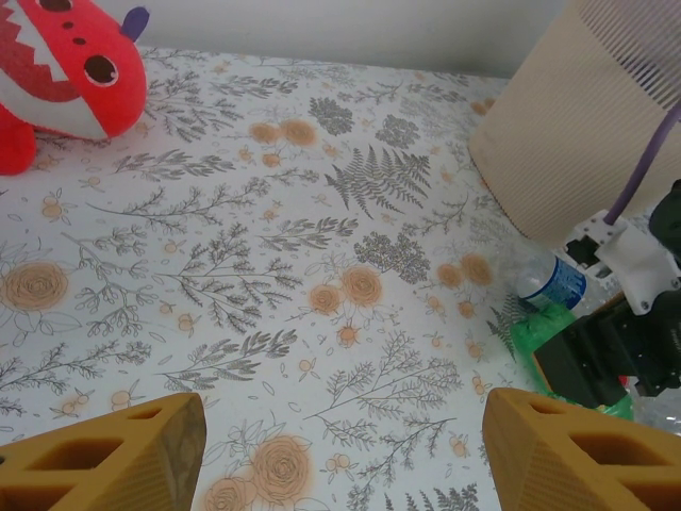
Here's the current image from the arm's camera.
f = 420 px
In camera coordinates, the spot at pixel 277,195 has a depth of 41.8 centimetres.
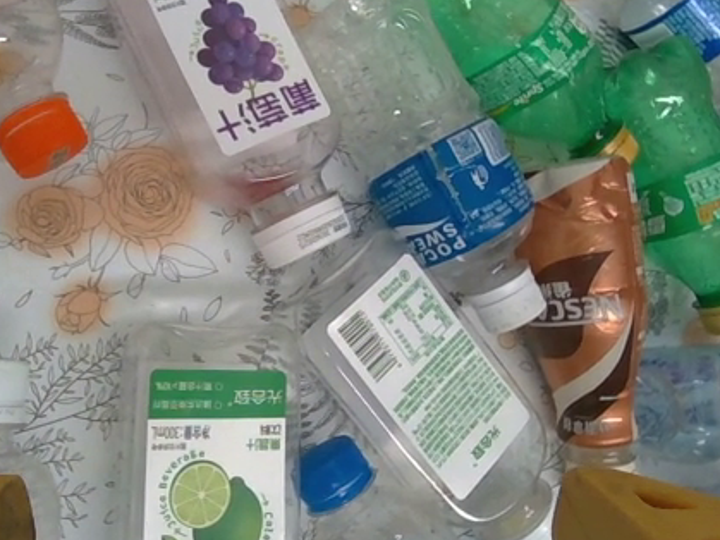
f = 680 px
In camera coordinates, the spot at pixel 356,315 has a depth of 27.6 centimetres.
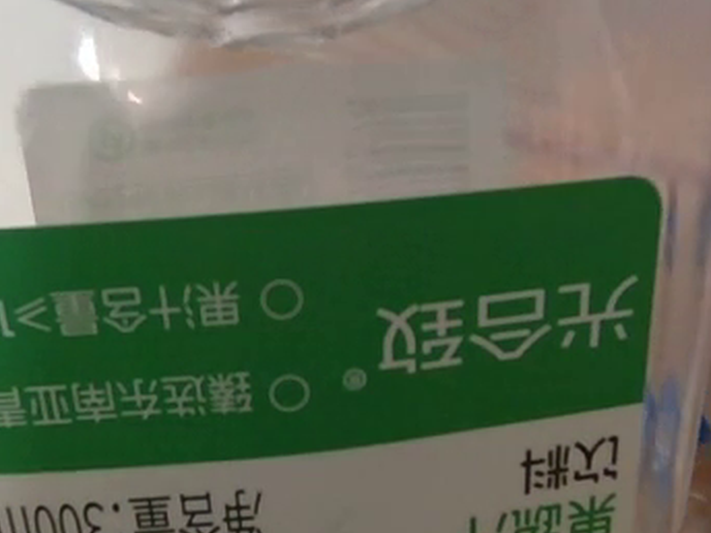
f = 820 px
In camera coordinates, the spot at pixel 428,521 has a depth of 6.1 centimetres.
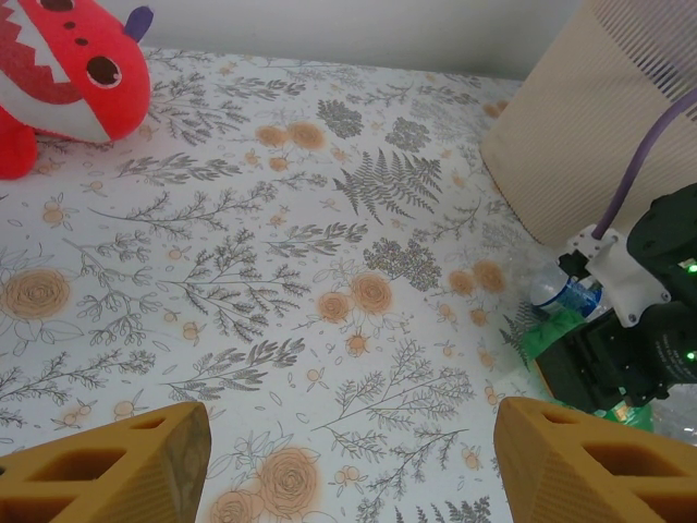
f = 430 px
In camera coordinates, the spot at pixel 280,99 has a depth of 48.6 centimetres.
